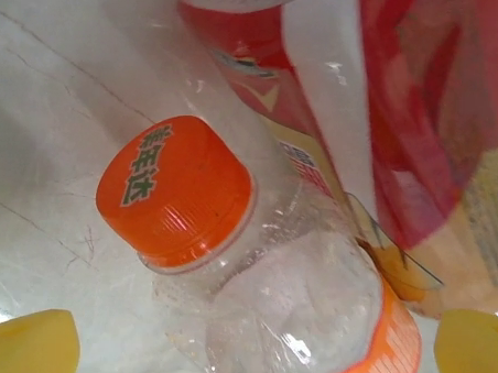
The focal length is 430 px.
Question: Were the red-labelled bottle near <413, 90> and the orange-capped bottle near <237, 266> swapped, would the camera then see the red-labelled bottle near <413, 90> to the right or left of the orange-capped bottle near <237, 266>?
Answer: left

Question: Suppose a half-photo thumbnail must exclude the red-labelled bottle near <413, 90>. Which half, right or left, should it show?
Answer: left

Question: If the photo were rotated 90 degrees clockwise, which would be further left: the orange-capped bottle near <237, 266> or the red-labelled bottle near <413, 90>?
Answer: the orange-capped bottle

